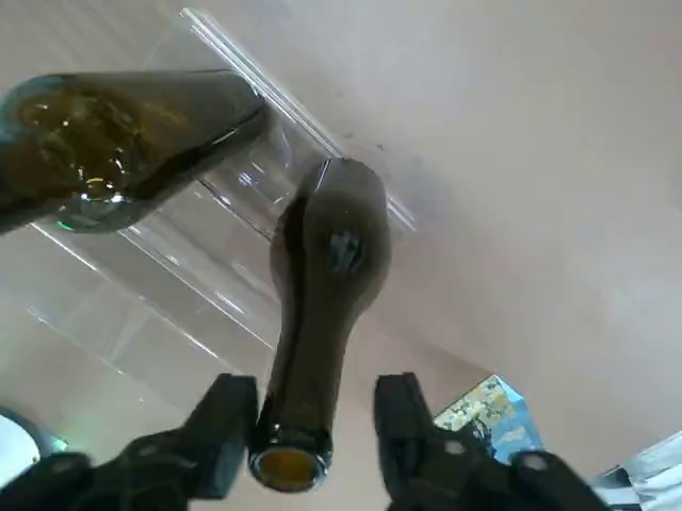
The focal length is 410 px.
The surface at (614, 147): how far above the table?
0.0 centimetres
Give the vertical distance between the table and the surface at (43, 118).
25.6 centimetres
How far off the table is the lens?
41.9 centimetres
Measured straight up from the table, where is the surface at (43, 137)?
26.4 centimetres
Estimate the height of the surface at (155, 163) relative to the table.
22.8 centimetres
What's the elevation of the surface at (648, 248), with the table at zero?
0.0 centimetres
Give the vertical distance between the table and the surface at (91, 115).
24.4 centimetres
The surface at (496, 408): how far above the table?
4.2 centimetres
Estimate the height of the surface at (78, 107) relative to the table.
24.5 centimetres
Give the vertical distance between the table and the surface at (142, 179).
23.9 centimetres
